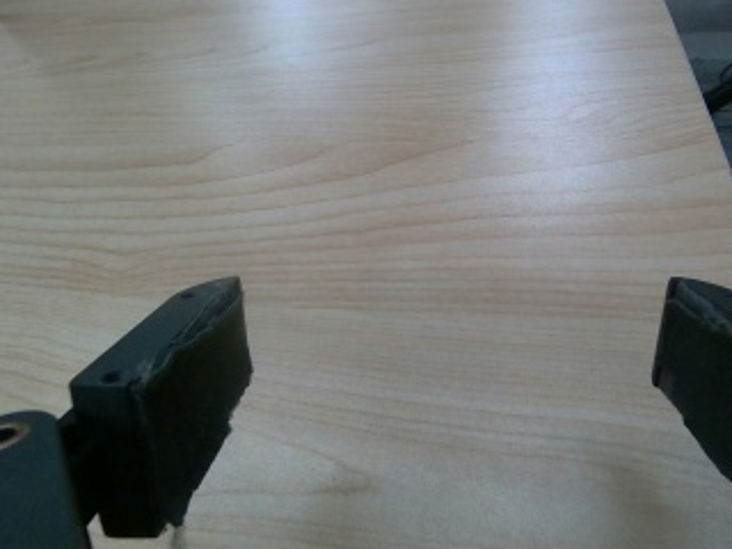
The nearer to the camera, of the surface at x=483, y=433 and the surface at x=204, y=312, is the surface at x=204, y=312.
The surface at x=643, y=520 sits 0.101 m from the camera.
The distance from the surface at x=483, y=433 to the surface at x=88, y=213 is 0.178 m.
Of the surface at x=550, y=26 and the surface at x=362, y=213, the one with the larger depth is the surface at x=550, y=26.
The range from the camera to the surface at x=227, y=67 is 0.279 m.
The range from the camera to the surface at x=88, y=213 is 0.210 m.
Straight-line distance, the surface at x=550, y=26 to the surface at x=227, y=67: 0.174 m.
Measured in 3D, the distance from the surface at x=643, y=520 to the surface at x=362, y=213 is 0.124 m.
